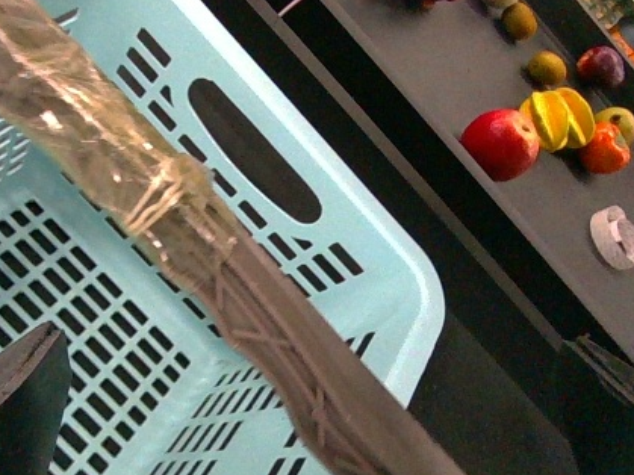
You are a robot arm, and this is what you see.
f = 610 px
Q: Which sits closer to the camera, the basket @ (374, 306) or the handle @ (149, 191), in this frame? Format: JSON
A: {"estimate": "handle"}
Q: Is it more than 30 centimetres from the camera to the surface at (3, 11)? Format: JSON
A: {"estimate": false}
